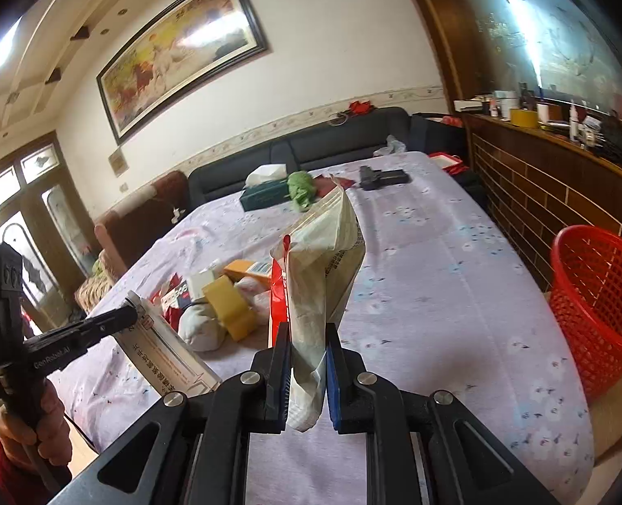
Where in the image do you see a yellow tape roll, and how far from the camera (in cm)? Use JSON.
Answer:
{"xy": [229, 304], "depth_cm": 24.1}

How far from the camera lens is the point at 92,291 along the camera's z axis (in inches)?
72.29

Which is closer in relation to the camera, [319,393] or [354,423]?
[354,423]

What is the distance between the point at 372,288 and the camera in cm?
28.4

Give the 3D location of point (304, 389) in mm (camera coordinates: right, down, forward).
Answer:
(-3, 59, 97)

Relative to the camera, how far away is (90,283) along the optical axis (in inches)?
78.66

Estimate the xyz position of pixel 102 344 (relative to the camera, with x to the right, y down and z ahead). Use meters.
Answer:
(-0.407, 0.173, 0.336)

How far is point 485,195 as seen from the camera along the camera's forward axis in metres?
0.937

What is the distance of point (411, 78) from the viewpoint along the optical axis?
53.44 inches

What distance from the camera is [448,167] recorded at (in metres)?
1.016

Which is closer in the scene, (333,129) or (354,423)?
(354,423)

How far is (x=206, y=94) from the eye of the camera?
1.653m

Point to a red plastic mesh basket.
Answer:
[594,301]

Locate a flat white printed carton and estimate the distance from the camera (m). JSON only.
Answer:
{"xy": [165, 349], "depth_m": 0.172}

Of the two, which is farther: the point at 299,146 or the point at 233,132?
the point at 233,132

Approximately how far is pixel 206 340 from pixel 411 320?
22.0 centimetres

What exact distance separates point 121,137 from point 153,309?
290.4cm

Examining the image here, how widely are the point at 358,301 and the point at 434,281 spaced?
9.1 cm

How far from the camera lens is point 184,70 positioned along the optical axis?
4.973 feet

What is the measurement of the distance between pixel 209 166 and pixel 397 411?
2.131 m
